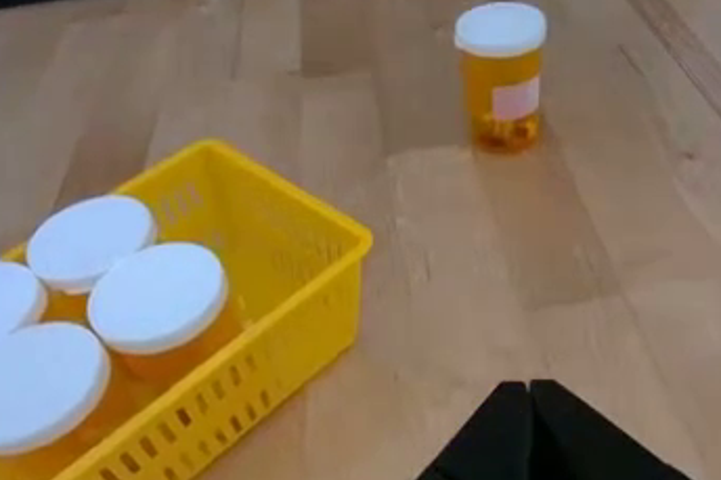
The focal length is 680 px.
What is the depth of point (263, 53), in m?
0.475
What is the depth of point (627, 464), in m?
0.075
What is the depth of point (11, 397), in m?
0.193
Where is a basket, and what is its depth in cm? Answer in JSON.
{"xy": [292, 246], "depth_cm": 29.0}
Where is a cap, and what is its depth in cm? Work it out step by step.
Location: (99, 227)
Edges: (39, 276), (138, 201)
Span in the image = sqrt((138 - 39)**2 + (276 - 201)**2) = 124 px
Real span ~ 4.3 cm
Distance from the camera = focal length * real span / span in the image = 680 * 4.3 / 124 = 23.6 cm
